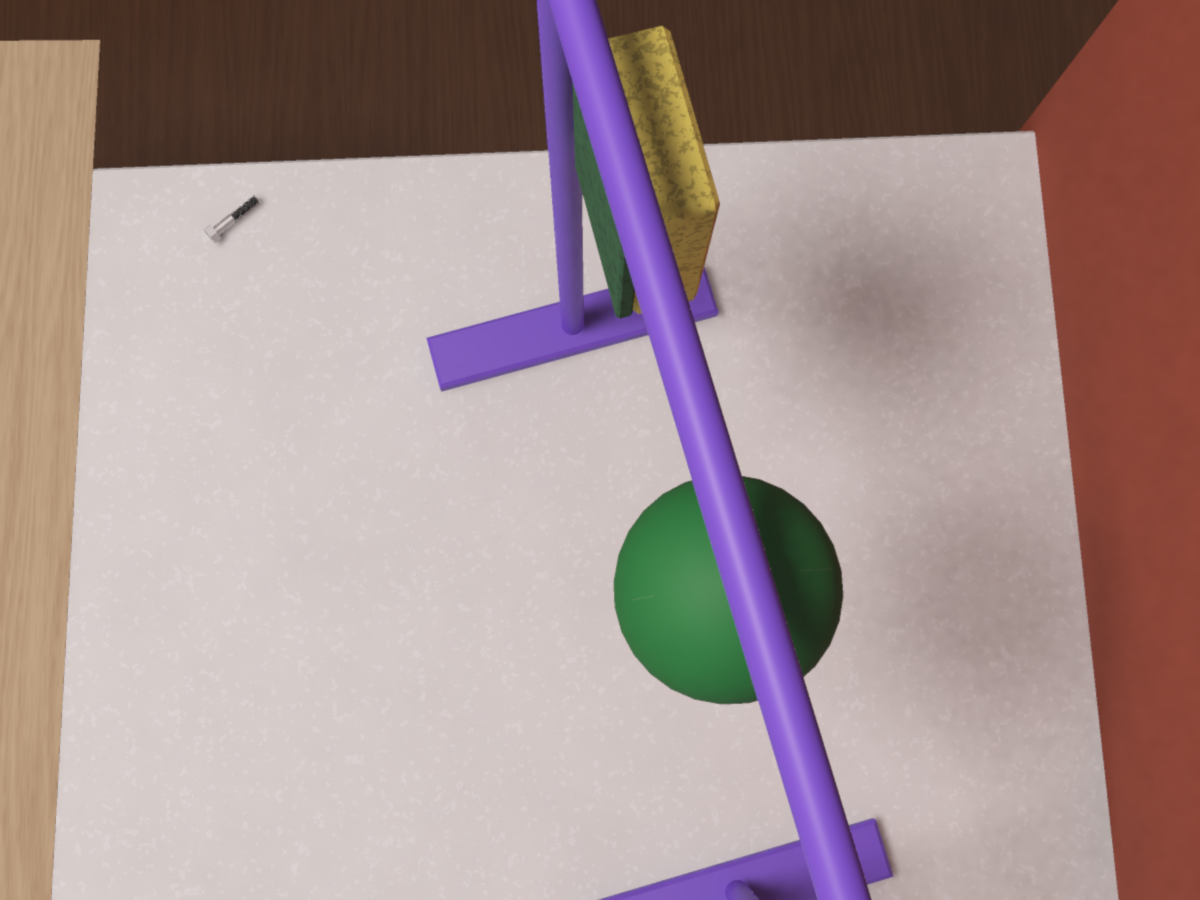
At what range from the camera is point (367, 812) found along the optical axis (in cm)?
71.6

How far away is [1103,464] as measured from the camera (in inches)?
27.77

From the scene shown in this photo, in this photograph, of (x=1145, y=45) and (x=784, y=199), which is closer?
(x=1145, y=45)

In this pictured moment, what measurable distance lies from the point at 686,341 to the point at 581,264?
0.299m

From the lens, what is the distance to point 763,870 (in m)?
0.701

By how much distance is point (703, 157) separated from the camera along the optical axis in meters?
0.398

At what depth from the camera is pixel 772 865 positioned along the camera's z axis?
701 mm

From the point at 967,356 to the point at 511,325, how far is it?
25.6 centimetres

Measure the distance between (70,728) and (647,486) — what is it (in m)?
0.334

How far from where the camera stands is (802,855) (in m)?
0.702

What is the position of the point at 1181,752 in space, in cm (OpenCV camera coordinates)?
(26.8, 13.9, 62.7)

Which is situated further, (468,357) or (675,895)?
(468,357)

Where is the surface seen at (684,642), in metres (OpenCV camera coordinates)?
(0.023, 0.052, 0.369)

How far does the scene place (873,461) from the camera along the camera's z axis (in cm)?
75.1

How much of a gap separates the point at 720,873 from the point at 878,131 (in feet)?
3.239

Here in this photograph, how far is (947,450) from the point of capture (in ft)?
2.470
